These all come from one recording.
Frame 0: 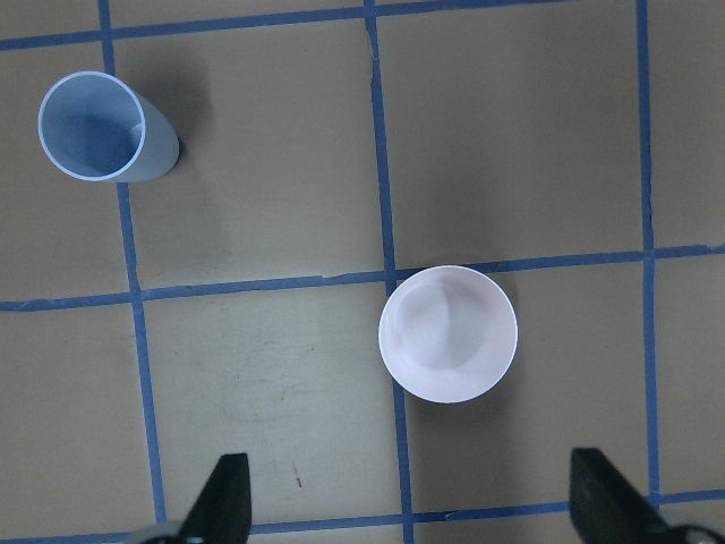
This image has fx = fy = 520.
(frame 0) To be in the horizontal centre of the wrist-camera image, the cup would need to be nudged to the right.
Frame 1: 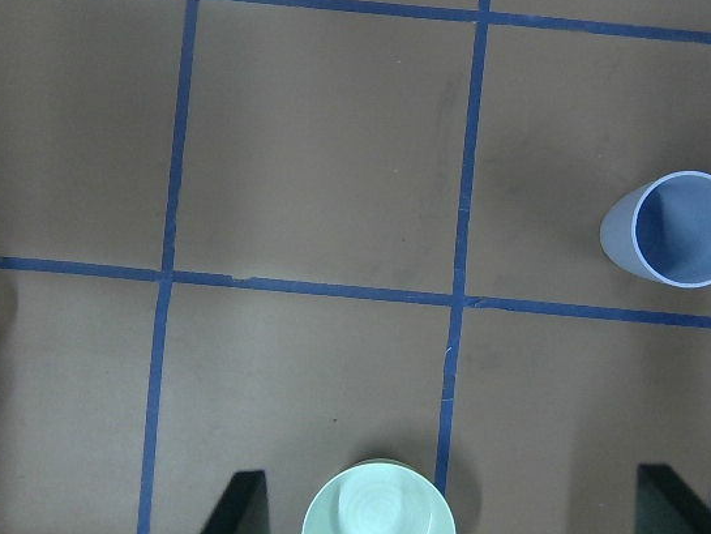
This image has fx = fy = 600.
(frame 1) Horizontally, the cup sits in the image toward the right.
